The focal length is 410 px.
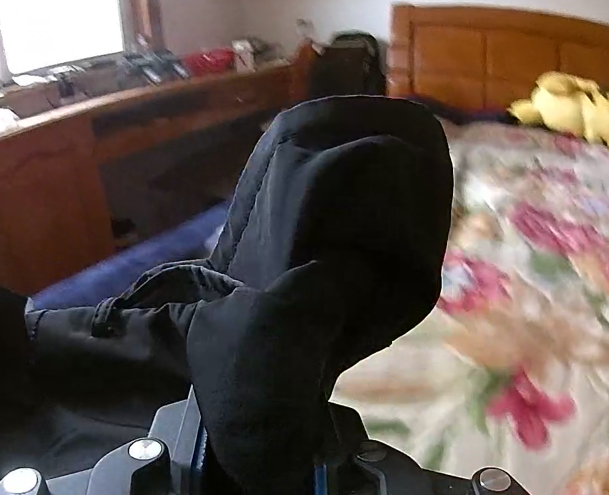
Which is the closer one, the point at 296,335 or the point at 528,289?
the point at 296,335

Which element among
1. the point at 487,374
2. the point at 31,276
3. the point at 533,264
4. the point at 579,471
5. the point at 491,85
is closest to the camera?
the point at 579,471

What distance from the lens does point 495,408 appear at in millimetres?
289

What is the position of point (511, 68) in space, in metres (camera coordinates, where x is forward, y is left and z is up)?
(1.255, -0.732, 0.616)

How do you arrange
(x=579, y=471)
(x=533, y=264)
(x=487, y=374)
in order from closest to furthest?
(x=579, y=471)
(x=487, y=374)
(x=533, y=264)

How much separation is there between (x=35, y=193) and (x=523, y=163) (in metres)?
1.091

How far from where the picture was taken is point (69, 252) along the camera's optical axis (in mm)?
861

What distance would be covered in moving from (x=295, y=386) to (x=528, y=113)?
4.516 ft

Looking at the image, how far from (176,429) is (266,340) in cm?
2.8

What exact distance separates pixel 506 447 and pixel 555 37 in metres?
1.398

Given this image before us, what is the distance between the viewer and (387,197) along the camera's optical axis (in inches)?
3.68

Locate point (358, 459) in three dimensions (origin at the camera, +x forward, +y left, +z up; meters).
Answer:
(0.072, -0.011, -0.039)

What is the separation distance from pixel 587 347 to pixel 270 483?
0.393 meters

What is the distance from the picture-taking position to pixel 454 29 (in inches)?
53.56

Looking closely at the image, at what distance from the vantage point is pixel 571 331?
1.197 feet

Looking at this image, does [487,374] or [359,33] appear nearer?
[487,374]

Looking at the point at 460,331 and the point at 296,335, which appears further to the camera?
the point at 460,331

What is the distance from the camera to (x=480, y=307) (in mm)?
414

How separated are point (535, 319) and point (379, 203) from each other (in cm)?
37.7

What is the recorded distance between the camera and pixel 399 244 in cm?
9.4

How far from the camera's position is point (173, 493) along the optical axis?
0.206 ft

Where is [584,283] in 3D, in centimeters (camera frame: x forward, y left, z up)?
(44.3, -35.1, -4.1)

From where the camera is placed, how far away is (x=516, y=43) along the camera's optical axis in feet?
3.992
